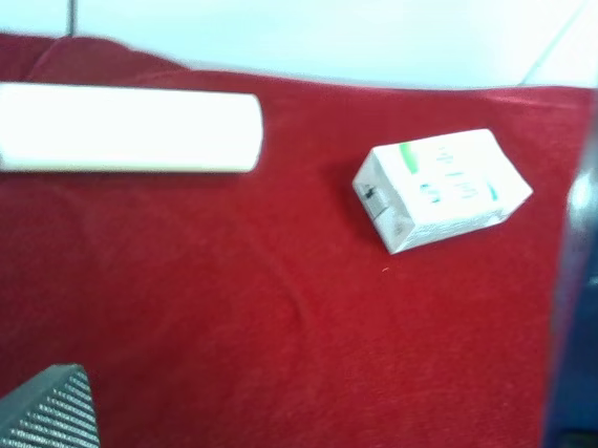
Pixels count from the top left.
Operator: A person stands in front of the camera, facing it. Which of their hands, right or left, is farther from the roll?
Robot: left
Operator: Relative to the roll, is a rightward gripper move in the camera view a move away from or toward it?
Robot: away from
